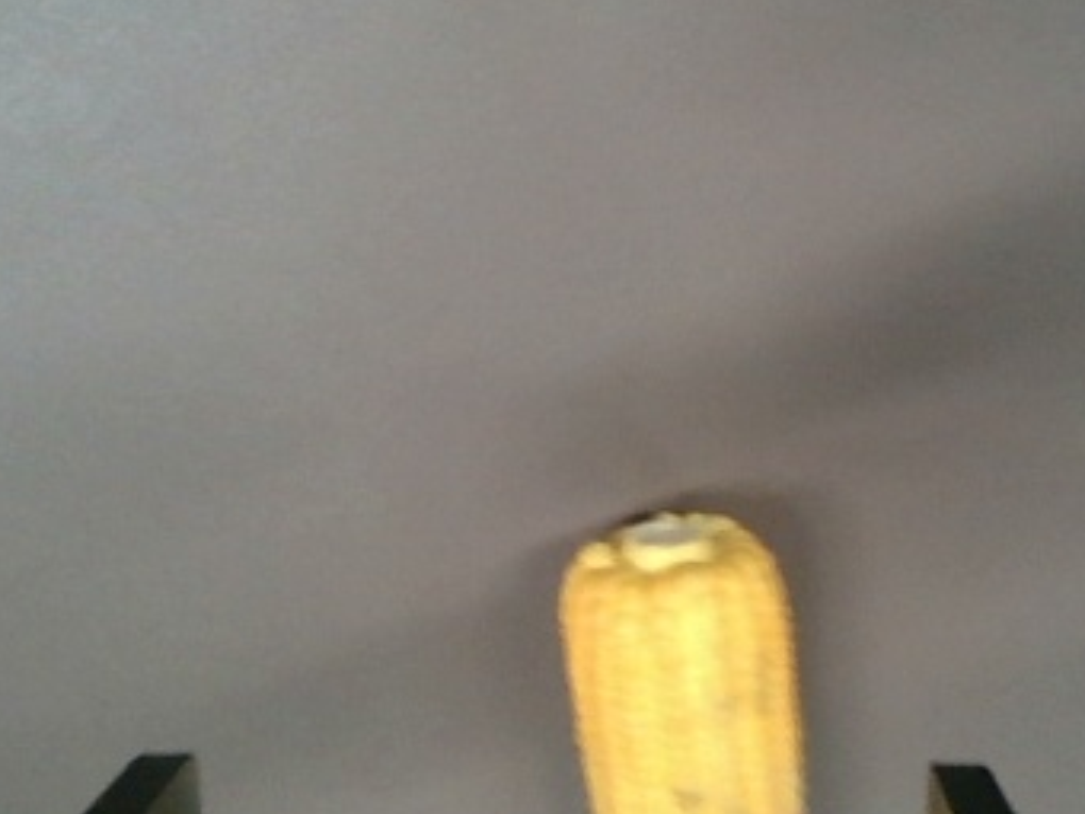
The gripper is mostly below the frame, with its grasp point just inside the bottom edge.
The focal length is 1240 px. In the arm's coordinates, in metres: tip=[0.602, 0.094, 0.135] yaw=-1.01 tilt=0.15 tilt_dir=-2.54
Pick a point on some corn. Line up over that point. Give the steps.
Corn: at (681, 649)
Spot straight below the gripper: (599, 443)
Error right in the picture: about 0.018 m
Error up in the picture: about -0.030 m
Picture right, in the arm's axes = (cos(yaw), sin(yaw)) = (cos(-1.01), sin(-1.01)) = (0.532, -0.847)
Picture up, in the arm's axes = (-sin(yaw), cos(yaw)) = (0.847, 0.532)
Move = error right * picture right + error up * picture up = 0.018 * (0.532, -0.847) + (-0.030) * (0.847, 0.532) = (-0.016, -0.031) m
New position = tip + move = (0.602, 0.094) + (-0.016, -0.031) = (0.586, 0.063) m
Length of the move = sqrt((-0.016)^2 + (-0.031)^2) = 0.035 m
Lined up already (within 0.02 m)? 0.035 >= 0.02, so no
